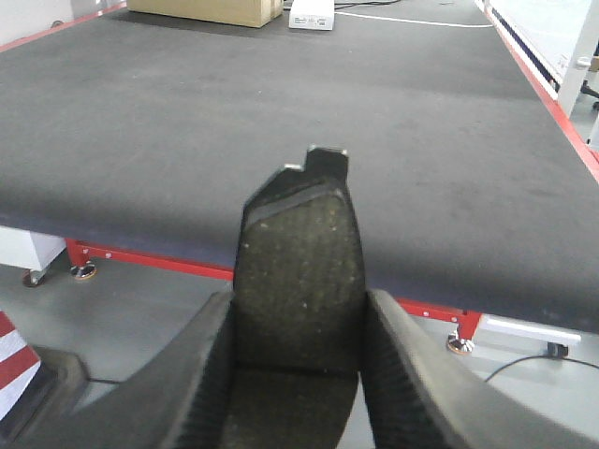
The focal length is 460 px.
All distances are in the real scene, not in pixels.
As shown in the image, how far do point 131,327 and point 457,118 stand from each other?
3.978 feet

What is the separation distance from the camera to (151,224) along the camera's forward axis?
625 mm

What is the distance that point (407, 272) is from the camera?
56.3cm

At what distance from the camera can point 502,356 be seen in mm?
1551

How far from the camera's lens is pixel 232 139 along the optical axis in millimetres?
780

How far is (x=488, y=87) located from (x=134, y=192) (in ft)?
2.734

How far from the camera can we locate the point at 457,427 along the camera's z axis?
0.210 feet

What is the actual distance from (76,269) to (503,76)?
5.024 ft

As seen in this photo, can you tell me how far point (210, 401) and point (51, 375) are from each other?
144.0 cm

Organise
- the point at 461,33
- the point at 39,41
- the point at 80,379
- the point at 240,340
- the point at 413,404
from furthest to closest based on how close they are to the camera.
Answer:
1. the point at 461,33
2. the point at 80,379
3. the point at 39,41
4. the point at 240,340
5. the point at 413,404

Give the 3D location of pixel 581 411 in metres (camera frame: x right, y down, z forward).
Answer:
(0.851, 0.607, 1.397)

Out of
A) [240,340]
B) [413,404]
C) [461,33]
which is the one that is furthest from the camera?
[461,33]

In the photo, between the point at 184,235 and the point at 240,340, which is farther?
the point at 184,235

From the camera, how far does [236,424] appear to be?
0.116 metres

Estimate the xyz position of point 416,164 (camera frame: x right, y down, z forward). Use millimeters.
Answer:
(189, -74, 741)

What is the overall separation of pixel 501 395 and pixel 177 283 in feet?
5.693

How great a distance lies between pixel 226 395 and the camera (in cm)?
10.9

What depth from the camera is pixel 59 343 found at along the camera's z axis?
4.811 ft

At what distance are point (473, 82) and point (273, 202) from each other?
110.2 centimetres

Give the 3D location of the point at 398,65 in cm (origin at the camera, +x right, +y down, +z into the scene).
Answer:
(25.3, -37.1, 118.4)

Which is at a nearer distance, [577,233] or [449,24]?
[577,233]

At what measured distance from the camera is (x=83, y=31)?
130.3 cm

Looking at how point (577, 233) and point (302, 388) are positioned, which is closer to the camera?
point (302, 388)
